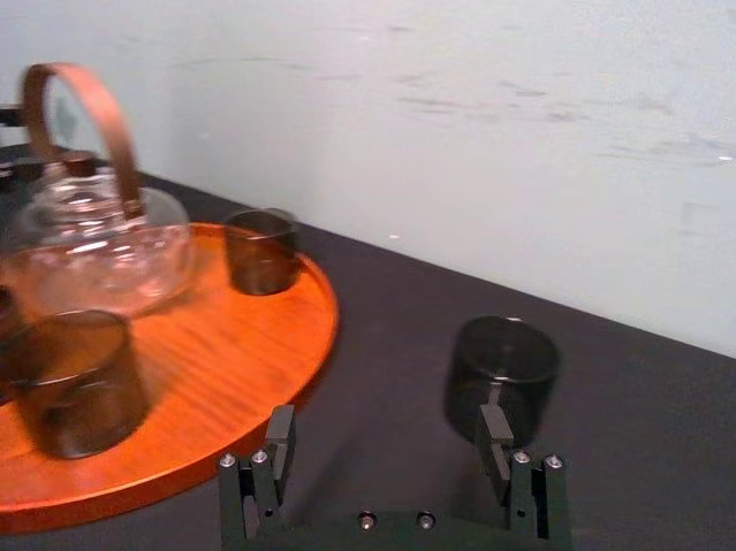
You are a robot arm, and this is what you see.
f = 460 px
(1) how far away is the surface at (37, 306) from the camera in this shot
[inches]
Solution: 13.7 in.
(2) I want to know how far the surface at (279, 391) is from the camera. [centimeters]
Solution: 30.6 cm.
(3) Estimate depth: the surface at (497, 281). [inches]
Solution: 18.6 in.
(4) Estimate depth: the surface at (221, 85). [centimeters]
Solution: 55.5 cm.
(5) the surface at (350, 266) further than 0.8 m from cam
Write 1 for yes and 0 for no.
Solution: 0
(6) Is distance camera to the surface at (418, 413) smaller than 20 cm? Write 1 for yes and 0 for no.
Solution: 0
